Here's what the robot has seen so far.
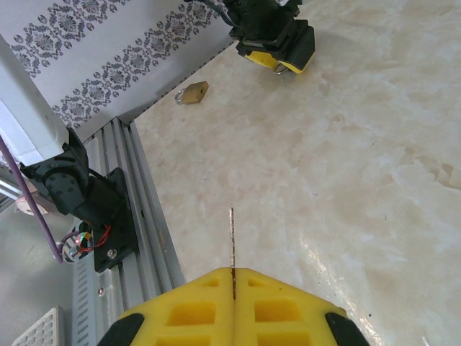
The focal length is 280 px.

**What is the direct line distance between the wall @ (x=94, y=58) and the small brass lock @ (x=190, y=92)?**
24.2cm

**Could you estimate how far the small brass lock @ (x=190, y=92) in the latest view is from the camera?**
54.4cm

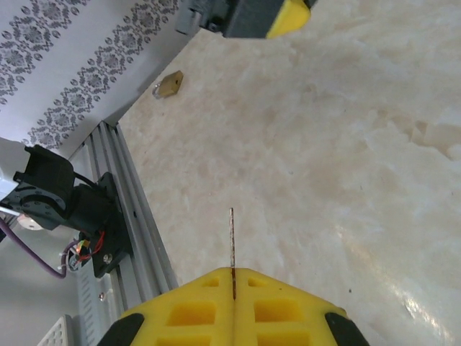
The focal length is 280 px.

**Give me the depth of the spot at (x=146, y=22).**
61.7cm

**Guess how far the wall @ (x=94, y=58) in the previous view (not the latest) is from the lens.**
60.3cm

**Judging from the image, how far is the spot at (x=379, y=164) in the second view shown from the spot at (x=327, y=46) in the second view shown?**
18.2cm

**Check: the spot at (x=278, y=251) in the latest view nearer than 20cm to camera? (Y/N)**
N

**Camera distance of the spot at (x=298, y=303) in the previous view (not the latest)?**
6.9cm

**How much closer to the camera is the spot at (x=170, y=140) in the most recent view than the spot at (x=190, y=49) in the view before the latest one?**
21.1cm

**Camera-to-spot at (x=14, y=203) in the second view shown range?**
35.0cm

